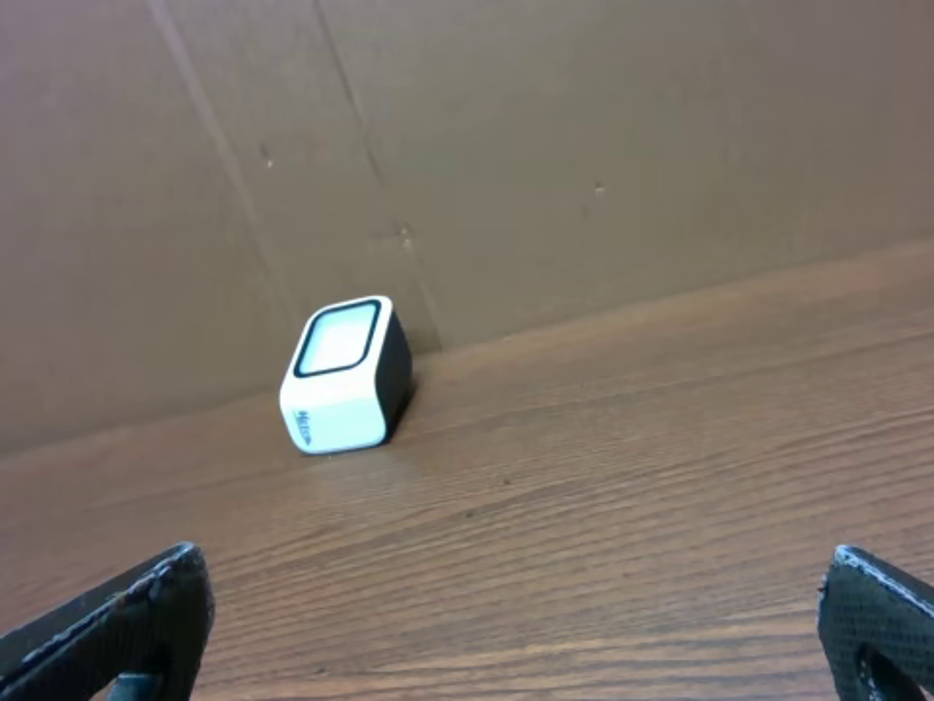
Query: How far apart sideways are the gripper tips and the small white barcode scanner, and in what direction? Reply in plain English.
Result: The horizontal offset in the image from the tool tip to the small white barcode scanner is 13.4 cm left.
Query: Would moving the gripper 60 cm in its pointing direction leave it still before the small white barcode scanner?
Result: no
